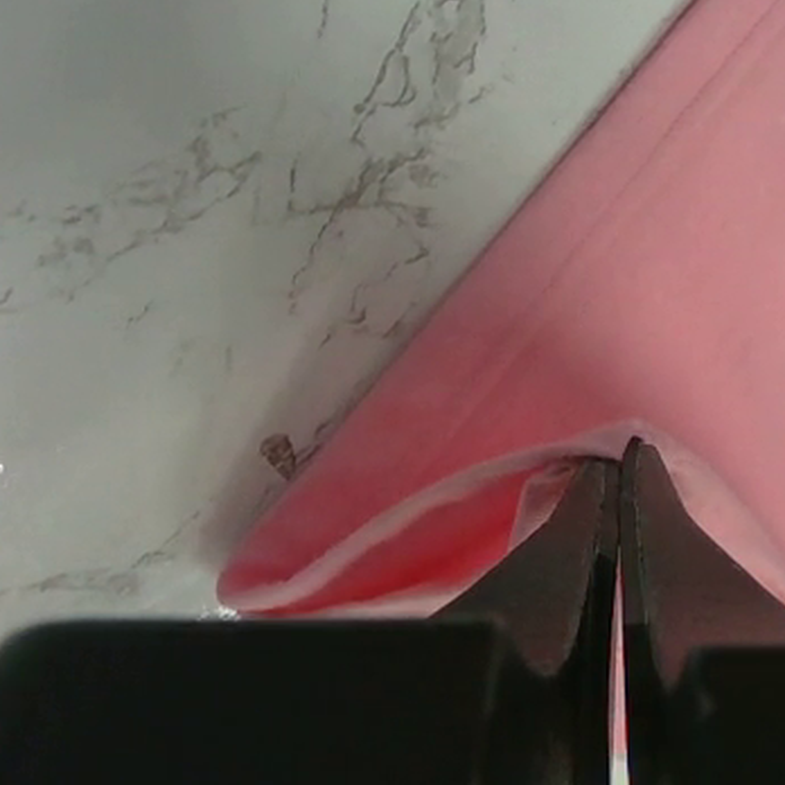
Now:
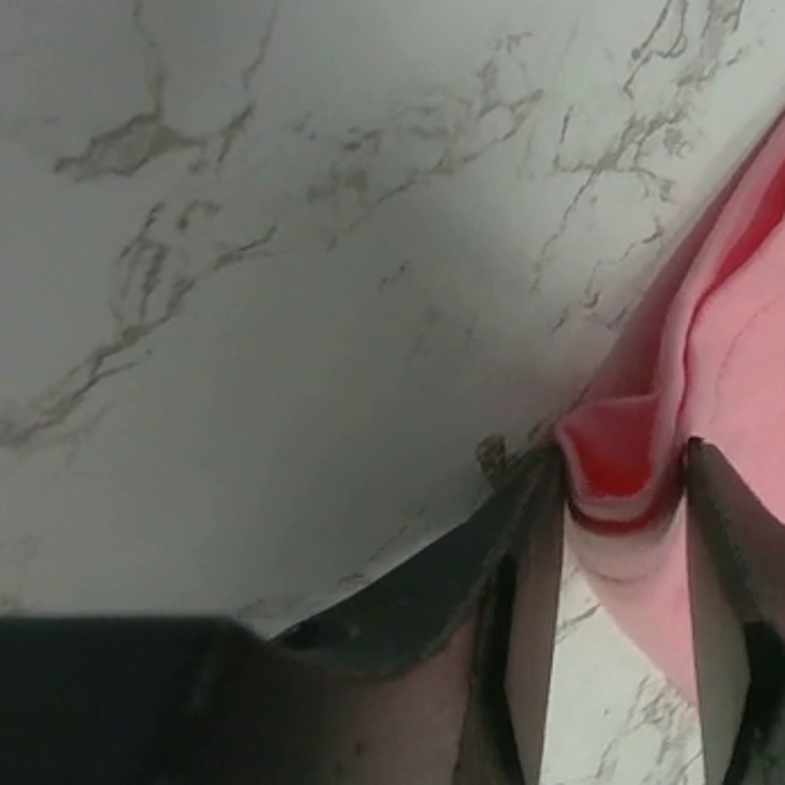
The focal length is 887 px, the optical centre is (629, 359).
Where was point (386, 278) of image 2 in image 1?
[131, 318]
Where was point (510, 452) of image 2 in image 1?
[298, 447]
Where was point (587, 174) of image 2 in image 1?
[328, 214]
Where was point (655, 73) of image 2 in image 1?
[385, 121]
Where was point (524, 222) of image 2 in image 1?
[266, 260]
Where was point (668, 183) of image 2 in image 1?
[424, 211]
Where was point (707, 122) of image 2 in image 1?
[457, 154]
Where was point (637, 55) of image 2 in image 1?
[360, 109]
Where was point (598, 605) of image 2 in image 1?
hidden
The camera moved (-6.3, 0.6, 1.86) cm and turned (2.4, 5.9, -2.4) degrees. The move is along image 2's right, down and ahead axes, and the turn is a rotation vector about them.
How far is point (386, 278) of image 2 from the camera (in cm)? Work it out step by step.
In image 1: (131, 318)
Lens distortion: small
With the camera's turn undone = (131, 318) rotated by (-2.4, -5.9, 2.4) degrees = (6, 330)
Shift in x = 6 - 386 = -380 px
Pixels from centre = 6 - 629 = -623 px
Depth = (focal length · move right - pixels from centre · move ahead) / shift = (887 · (-6.3) - (-623) · 1.86) / (-380) = (-5588.1 - (-1158.78)) / (-380) = -4429.32 / (-380) = 11.7 cm
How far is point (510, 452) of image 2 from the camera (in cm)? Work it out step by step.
In image 1: (298, 447)
Lens distortion: small
With the camera's turn undone = (298, 447) rotated by (-2.4, -5.9, 2.4) degrees = (183, 473)
Shift in x = 183 - 510 = -327 px
Pixels from centre = 183 - 629 = -446 px
Depth = (focal length · move right - pixels from centre · move ahead) / shift = (887 · (-6.3) - (-446) · 1.86) / (-327) = (-5588.1 - (-829.56)) / (-327) = -4758.54 / (-327) = 14.6 cm
